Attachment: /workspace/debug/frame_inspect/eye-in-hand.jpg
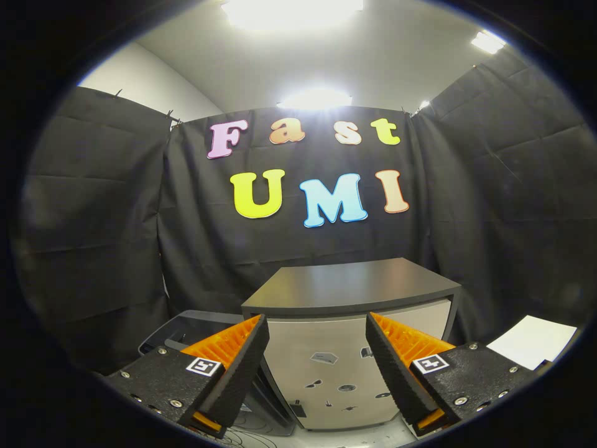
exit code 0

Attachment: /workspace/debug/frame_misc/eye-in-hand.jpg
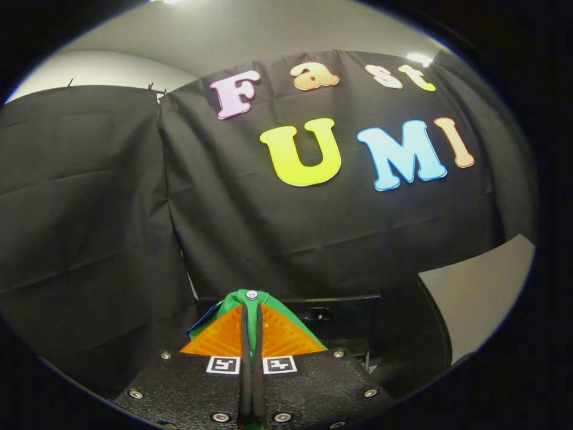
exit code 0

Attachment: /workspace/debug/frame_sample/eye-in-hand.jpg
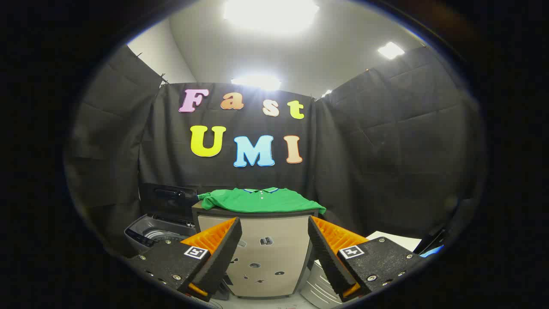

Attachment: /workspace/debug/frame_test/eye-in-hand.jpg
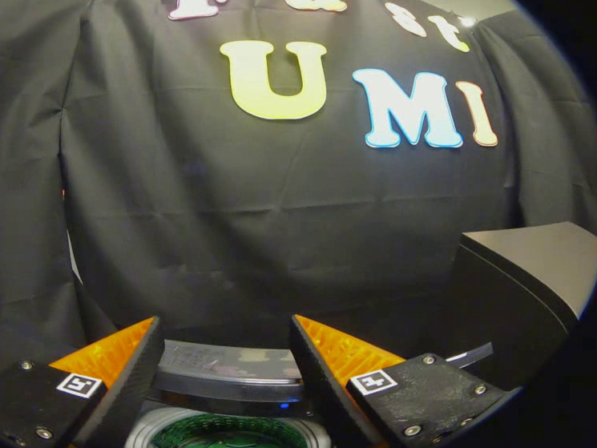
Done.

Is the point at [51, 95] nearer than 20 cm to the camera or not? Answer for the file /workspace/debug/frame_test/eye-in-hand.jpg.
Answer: No.
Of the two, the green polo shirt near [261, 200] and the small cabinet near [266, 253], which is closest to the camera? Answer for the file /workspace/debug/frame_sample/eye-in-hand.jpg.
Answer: The small cabinet.
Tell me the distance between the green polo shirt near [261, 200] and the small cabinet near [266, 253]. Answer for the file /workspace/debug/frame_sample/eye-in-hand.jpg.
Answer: 21 cm.
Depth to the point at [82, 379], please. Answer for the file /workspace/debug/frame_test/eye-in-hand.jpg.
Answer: 5 cm.
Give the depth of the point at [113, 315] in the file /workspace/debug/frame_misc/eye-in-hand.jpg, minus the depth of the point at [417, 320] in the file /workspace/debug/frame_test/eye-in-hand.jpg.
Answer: -49 cm.
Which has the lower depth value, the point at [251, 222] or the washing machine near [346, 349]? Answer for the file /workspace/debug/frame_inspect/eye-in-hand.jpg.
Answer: The washing machine near [346, 349].
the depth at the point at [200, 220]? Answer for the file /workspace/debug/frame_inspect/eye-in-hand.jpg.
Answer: 110 cm.
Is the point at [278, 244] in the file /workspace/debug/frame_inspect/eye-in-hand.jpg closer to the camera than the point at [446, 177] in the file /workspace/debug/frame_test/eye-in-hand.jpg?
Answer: No.
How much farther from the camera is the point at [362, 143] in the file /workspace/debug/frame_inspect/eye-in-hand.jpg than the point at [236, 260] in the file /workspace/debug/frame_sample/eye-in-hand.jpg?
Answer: 84 cm.
